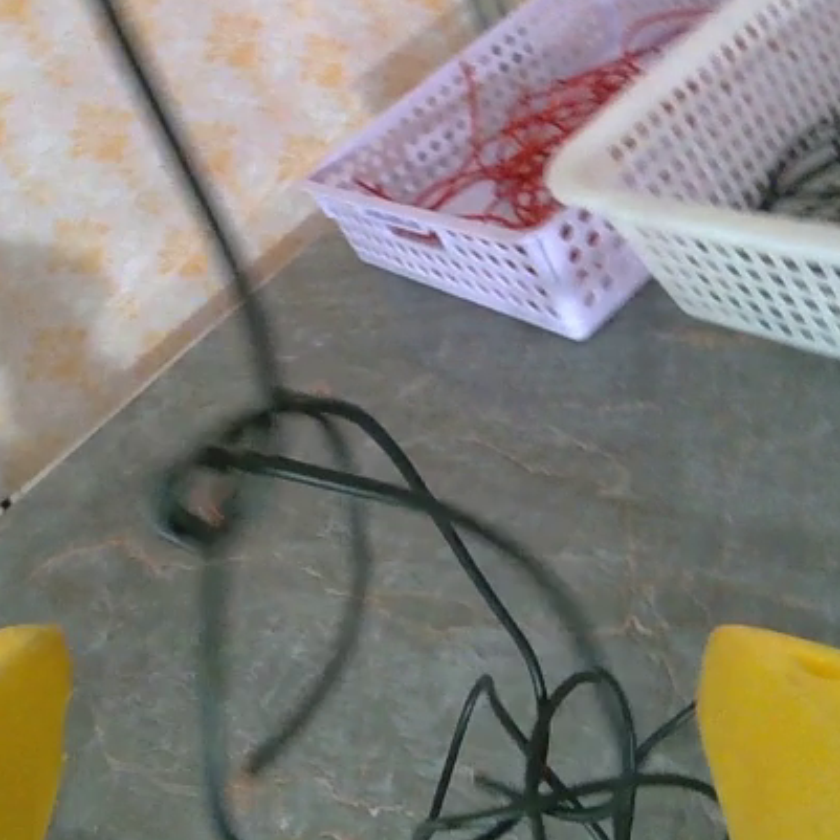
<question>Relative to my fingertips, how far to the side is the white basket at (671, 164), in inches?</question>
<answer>5.8 right</answer>
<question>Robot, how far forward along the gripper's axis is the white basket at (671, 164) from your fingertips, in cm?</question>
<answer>35.3</answer>
